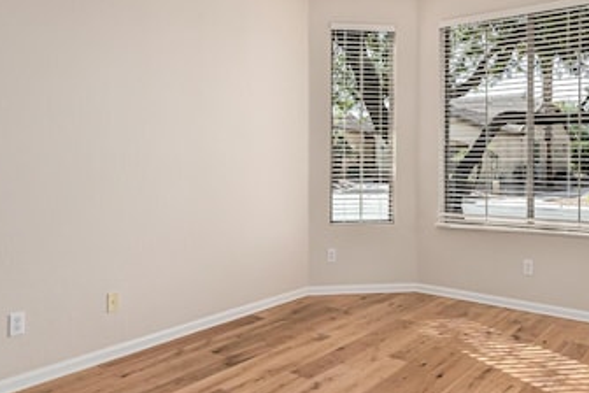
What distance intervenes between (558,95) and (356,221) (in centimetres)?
200

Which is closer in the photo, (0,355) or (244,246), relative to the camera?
(0,355)

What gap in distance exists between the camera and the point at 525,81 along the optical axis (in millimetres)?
4286

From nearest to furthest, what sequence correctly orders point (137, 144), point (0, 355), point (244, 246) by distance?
point (0, 355)
point (137, 144)
point (244, 246)

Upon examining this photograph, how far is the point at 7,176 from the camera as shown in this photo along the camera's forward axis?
3.03 meters

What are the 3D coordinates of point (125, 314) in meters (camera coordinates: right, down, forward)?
(-1.05, 0.73, 3.62)

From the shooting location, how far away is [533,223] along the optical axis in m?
4.30

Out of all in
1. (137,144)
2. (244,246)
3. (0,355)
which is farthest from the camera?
(244,246)

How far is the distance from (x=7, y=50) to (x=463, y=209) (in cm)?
358

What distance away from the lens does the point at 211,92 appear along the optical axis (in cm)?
407

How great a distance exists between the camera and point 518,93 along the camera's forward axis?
4331mm

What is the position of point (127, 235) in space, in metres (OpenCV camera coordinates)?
(-1.04, 0.24, 3.60)

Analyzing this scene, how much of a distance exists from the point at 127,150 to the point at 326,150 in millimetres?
1916

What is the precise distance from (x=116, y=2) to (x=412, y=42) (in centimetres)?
262

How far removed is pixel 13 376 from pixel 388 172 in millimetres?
3193

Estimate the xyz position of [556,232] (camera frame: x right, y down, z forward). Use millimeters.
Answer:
(2053, 277, 4169)

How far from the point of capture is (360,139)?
16.1ft

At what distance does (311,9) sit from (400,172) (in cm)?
167

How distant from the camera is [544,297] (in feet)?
14.1

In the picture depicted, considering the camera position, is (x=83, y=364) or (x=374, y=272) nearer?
(x=83, y=364)

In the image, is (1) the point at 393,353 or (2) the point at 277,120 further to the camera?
(2) the point at 277,120

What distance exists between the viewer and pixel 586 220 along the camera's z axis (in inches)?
160

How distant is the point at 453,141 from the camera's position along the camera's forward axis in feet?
15.6
